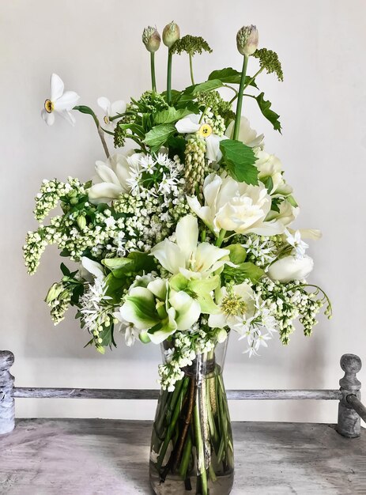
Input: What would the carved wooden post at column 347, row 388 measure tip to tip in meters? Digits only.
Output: 0.130
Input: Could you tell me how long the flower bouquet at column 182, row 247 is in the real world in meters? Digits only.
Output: 0.580
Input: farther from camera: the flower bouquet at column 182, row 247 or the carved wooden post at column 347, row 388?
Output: carved wooden post
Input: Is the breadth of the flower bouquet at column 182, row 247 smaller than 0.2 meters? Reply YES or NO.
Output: NO
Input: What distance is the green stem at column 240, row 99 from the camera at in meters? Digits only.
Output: 0.959
